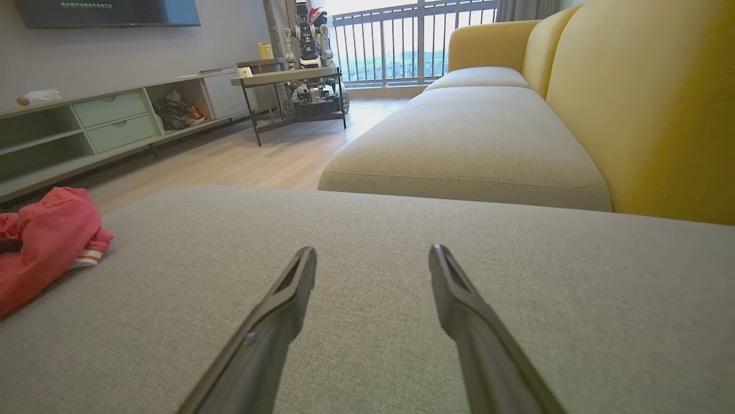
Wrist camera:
<question>What's the camera's distance to point 227,317 (centimetres)? Just the number.</question>
<answer>21.0</answer>
<question>From where this photo was taken, how far away is point 281,63 (centimetres)? Just the number.</question>
<answer>289.1</answer>
<question>nearer the camera? point 390,347 or point 267,315</question>
<answer>point 267,315</answer>
<question>In this image, which is closer: point 343,24 or point 576,333?</question>
<answer>point 576,333</answer>
<question>Give me the range from the camera to point 133,210. Answer in centimetres. Just the number.</question>
<answer>42.2</answer>
